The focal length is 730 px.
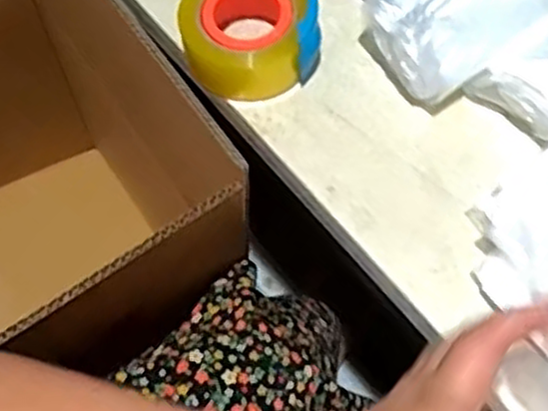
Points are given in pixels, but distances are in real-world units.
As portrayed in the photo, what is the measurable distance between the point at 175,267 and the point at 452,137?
23.9 cm

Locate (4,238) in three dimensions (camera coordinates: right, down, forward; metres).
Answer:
(-0.454, 0.054, 1.245)

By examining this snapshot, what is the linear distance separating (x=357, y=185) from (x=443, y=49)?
0.123 m

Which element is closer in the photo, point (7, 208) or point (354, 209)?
point (354, 209)

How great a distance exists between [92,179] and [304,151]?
2.507 feet

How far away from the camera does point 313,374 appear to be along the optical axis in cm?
54.2

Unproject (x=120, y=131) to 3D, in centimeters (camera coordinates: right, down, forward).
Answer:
(-25.9, -12.7, 122.4)

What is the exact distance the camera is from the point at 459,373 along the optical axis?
1.086ft

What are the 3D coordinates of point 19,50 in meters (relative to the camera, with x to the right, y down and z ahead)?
(-0.349, -0.213, 0.984)

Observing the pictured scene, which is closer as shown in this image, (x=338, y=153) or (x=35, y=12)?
(x=338, y=153)

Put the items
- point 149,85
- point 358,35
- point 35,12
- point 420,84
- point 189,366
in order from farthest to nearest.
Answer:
1. point 149,85
2. point 35,12
3. point 358,35
4. point 420,84
5. point 189,366

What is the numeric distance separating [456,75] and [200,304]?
27.0 cm

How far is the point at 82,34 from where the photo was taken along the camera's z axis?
1.024m

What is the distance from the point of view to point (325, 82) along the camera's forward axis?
60.6cm

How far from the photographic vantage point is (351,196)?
562 millimetres

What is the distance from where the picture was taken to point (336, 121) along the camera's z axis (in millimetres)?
590

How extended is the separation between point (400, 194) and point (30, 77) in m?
0.682

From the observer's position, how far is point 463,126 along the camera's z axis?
0.583 meters

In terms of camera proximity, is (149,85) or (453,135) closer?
(453,135)

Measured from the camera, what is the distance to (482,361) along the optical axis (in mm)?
331

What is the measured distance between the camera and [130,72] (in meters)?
1.135

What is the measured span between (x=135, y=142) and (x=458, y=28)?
79.7 cm

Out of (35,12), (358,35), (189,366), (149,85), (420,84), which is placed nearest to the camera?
(189,366)
